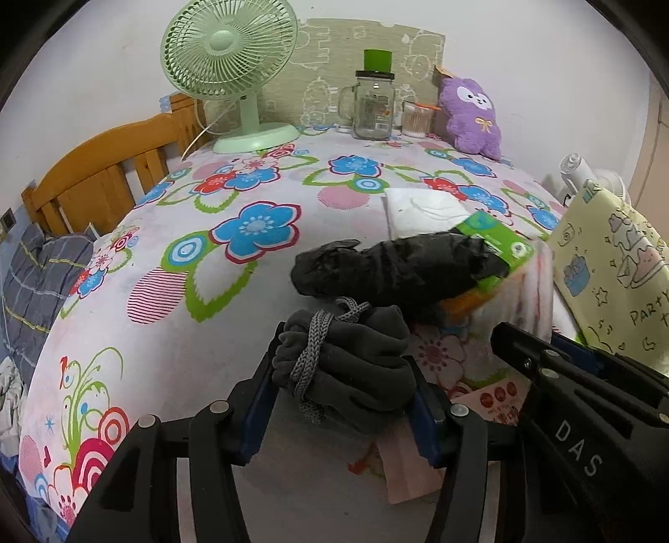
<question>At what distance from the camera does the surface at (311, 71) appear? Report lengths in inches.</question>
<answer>16.0</answer>
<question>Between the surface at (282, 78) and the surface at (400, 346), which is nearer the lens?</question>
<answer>surface at (400, 346)</answer>
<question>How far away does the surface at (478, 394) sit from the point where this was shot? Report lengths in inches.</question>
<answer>4.5</answer>
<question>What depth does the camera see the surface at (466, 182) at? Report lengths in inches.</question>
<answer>12.0</answer>
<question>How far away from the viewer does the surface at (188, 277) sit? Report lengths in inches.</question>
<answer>6.8</answer>
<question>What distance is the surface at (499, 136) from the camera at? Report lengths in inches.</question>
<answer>15.7</answer>
